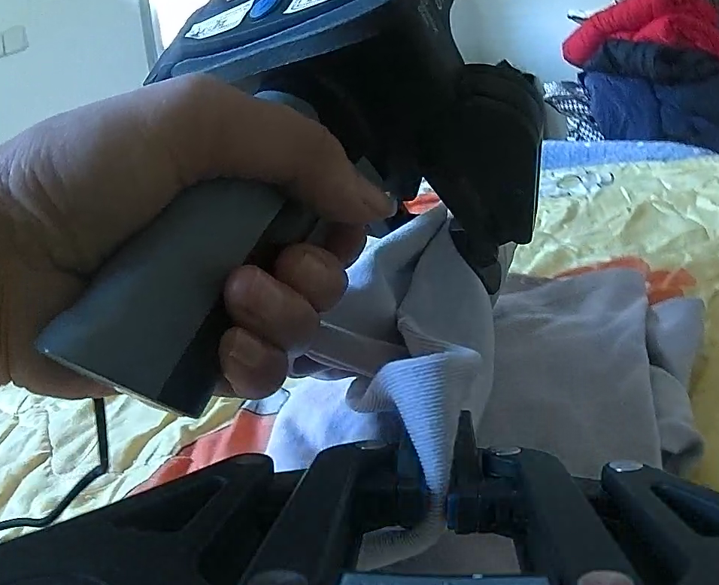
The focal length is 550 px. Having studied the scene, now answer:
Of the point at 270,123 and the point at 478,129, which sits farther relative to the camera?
the point at 478,129

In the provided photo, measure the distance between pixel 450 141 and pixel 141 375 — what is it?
0.410 feet

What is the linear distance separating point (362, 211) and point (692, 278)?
0.907ft

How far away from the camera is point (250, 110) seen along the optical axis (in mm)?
124

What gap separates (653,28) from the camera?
4.103 ft

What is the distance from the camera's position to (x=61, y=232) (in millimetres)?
111

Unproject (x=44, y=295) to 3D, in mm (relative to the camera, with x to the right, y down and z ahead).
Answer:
(-74, 1, 116)

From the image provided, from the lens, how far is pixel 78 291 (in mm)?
121

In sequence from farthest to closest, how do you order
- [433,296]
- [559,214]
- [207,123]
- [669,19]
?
[669,19] > [559,214] > [433,296] > [207,123]

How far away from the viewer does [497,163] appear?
0.624 ft

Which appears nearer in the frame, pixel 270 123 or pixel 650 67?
pixel 270 123

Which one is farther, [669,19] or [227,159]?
[669,19]

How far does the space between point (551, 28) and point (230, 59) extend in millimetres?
2661

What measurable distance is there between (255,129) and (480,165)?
0.10 meters

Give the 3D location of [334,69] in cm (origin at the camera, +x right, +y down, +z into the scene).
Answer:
(-0.9, -6.6, 15.7)

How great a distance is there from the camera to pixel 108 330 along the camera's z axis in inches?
4.33

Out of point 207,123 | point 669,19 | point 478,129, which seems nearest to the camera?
point 207,123

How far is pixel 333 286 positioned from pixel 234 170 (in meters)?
0.05

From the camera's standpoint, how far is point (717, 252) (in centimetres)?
35.5

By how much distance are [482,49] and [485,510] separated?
305.7 centimetres

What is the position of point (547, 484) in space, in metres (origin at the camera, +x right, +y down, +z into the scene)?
(0.029, 0.030, 0.081)

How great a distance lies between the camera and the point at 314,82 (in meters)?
0.16

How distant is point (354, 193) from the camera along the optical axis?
15.2 centimetres
